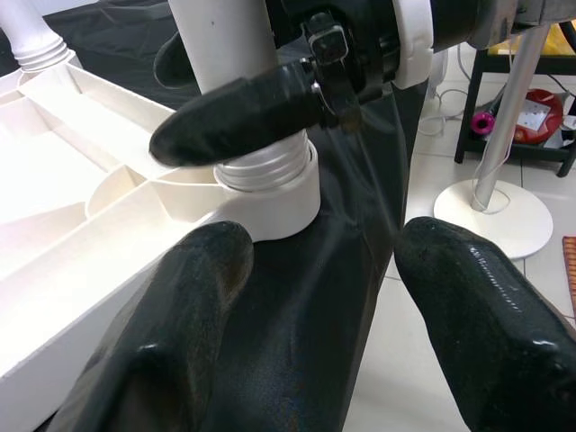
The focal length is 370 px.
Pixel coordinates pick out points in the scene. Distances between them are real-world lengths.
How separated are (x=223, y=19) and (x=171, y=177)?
0.088 meters

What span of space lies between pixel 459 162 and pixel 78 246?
1005 mm

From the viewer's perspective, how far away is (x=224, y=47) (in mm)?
135

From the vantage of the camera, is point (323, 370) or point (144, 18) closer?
point (323, 370)

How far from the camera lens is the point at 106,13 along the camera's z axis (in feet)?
1.542

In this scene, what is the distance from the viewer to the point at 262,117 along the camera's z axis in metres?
0.123

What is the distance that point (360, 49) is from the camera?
0.395 feet

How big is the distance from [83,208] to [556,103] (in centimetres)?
117.9

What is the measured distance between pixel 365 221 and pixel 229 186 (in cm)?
8.5

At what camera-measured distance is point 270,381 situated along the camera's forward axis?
145mm

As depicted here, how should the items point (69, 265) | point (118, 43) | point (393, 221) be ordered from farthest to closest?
point (118, 43) → point (393, 221) → point (69, 265)

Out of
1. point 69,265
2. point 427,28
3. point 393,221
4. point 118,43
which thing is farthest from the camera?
point 118,43

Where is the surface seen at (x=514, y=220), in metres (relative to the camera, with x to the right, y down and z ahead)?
(0.532, 0.012, 0.871)

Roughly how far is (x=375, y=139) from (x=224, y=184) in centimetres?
12.7

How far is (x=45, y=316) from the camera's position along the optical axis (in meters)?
0.147

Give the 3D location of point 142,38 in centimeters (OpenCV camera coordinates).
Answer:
(-16.3, -19.4, 39.4)

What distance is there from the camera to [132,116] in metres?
0.252

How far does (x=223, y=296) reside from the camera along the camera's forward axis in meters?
0.075

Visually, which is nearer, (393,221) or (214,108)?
(214,108)

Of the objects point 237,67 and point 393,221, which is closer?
point 237,67

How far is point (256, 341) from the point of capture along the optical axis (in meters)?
0.154

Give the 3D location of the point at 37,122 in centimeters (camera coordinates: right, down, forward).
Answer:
(-20.3, -7.4, 28.7)

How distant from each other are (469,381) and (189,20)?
141mm
